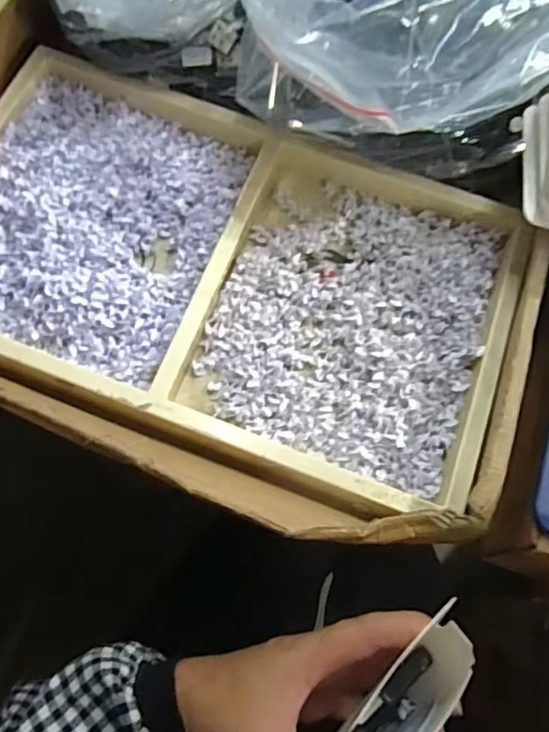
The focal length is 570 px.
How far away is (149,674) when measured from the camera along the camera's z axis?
0.963ft

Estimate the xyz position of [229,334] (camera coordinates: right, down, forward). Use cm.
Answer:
(-2.5, -1.7, 31.7)

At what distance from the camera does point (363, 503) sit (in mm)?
292

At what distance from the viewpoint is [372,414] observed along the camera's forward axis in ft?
0.994

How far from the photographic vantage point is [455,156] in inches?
13.18

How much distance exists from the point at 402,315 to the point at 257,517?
0.467ft

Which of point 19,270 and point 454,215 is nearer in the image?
point 19,270

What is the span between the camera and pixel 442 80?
27.4 cm

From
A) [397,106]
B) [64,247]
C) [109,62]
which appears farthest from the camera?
[109,62]

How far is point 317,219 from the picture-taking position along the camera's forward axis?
354 mm

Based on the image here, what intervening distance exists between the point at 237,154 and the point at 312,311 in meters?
0.117

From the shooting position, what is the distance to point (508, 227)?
0.355m

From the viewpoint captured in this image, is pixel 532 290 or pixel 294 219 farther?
pixel 294 219

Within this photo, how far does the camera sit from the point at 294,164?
372 millimetres

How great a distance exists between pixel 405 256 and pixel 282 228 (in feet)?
0.243

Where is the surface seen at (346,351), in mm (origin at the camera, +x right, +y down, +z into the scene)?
(39, -8, 321)

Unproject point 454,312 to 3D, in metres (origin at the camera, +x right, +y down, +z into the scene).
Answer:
(0.100, -0.030, 0.329)

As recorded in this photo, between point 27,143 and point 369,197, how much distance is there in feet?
0.683

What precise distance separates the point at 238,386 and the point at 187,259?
0.082 metres

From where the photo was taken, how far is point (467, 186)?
35.7 centimetres

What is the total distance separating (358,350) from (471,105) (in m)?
0.127

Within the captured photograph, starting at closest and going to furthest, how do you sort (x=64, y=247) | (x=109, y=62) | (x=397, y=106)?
(x=397, y=106), (x=64, y=247), (x=109, y=62)
